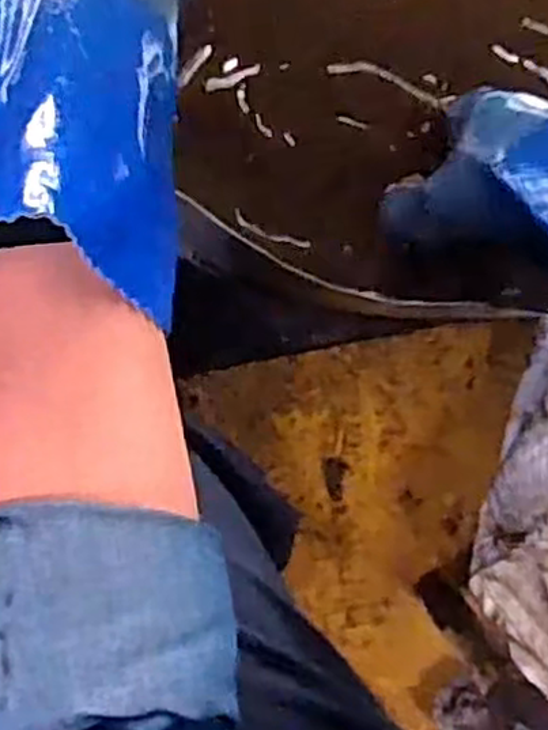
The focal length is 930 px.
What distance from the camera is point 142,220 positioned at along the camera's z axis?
1.015 feet

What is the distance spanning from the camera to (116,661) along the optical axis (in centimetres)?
28.2

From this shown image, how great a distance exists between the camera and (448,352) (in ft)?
2.809

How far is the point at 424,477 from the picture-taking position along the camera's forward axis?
868 millimetres

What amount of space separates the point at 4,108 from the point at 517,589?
27.53 inches

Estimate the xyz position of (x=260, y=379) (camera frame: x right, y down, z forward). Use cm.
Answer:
(-1.4, 1.0, 84.5)

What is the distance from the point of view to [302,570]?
33.64 inches

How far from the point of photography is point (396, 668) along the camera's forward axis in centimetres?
87.1

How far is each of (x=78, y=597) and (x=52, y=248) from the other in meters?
0.106

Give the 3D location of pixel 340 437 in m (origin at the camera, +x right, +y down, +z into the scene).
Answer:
(0.057, 0.060, 0.855)

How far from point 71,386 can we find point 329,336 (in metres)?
0.570

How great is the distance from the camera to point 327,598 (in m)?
0.860

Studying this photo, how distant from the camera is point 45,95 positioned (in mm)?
268

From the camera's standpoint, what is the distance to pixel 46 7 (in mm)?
282

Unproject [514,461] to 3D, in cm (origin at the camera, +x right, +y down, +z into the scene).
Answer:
(20.0, 7.6, 82.7)
